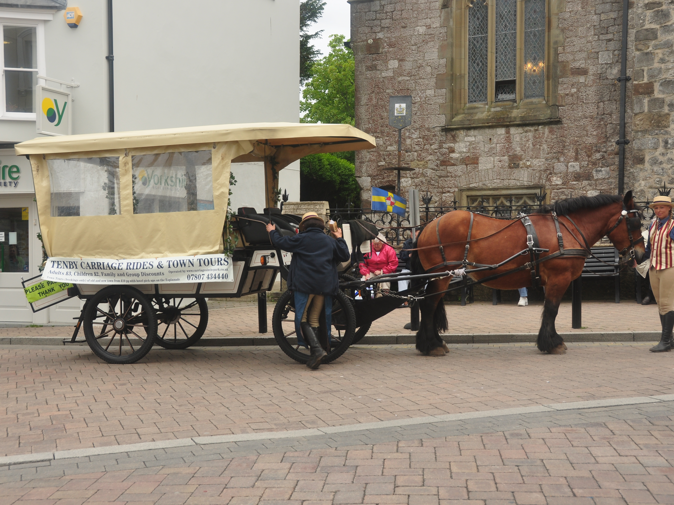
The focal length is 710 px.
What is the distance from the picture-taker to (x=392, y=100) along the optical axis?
1709cm

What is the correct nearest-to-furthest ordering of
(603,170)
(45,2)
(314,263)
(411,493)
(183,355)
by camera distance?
(411,493)
(314,263)
(183,355)
(45,2)
(603,170)

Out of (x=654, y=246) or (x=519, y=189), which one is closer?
(x=654, y=246)

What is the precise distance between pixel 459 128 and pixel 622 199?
9.63 m

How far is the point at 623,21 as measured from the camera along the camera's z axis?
16.5m

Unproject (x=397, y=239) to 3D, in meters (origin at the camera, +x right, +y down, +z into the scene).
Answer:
(1.30, -0.28, 15.24)

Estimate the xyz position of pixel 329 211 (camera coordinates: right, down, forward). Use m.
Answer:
(-0.15, -0.85, 14.66)

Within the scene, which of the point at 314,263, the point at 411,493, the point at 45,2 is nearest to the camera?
the point at 411,493

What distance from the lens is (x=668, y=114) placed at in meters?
15.8

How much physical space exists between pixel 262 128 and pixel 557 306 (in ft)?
13.4

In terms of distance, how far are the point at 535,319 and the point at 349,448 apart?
24.8 feet

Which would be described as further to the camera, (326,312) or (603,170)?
(603,170)

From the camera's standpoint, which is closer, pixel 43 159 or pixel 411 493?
pixel 411 493

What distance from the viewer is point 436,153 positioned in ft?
60.3

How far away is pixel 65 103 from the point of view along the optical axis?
1315 centimetres

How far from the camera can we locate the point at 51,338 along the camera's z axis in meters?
10.9

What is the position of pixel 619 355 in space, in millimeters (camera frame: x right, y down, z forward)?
(3420, 1244, 8579)

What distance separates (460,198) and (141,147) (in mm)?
11305

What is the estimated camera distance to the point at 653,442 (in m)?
4.91

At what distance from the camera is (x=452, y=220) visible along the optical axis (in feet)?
28.9

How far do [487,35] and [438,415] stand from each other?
1451cm

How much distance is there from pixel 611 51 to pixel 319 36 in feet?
65.4

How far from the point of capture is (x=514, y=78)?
17.8 metres
